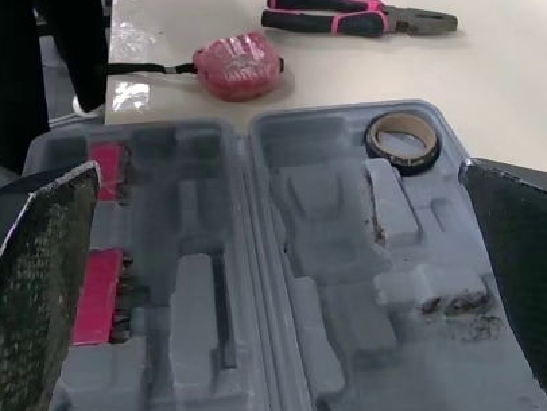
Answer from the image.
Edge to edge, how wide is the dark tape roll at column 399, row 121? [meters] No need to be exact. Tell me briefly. Best guess: 0.04 metres.
